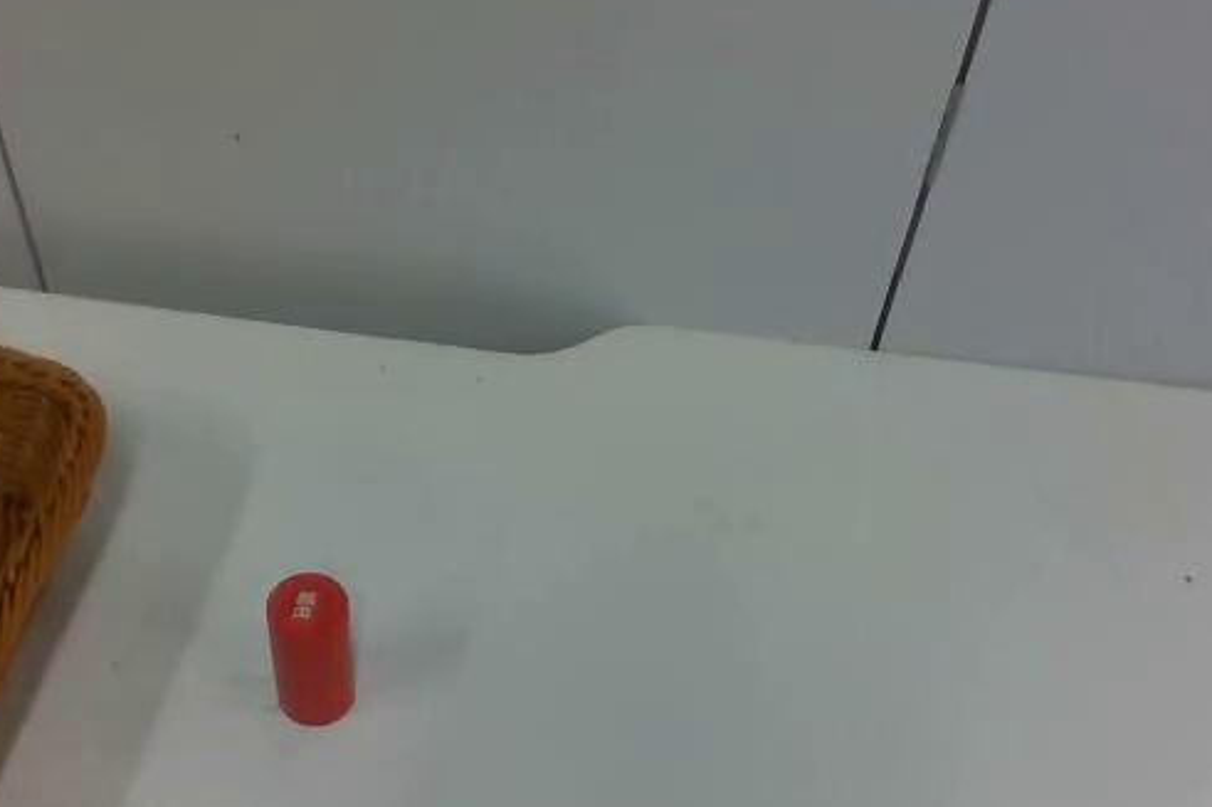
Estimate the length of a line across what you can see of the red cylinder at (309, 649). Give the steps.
Real size ≈ 2.8 cm
Endpoints: (272, 652), (351, 646)
Size in the image = sqrt((351 - 272)^2 + (652 - 646)^2) = 79 px
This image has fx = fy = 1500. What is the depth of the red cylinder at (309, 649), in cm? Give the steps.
Distance from the camera = focal length * real size / size in the image = 1500 * 2.8 / 79 = 53.2 cm
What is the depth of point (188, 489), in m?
0.64
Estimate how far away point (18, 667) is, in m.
0.58
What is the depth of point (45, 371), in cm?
59.0
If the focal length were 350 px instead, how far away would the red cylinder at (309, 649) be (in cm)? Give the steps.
Distance from the camera = focal length * real size / size in the image = 350 * 2.8 / 79 = 12.4 cm
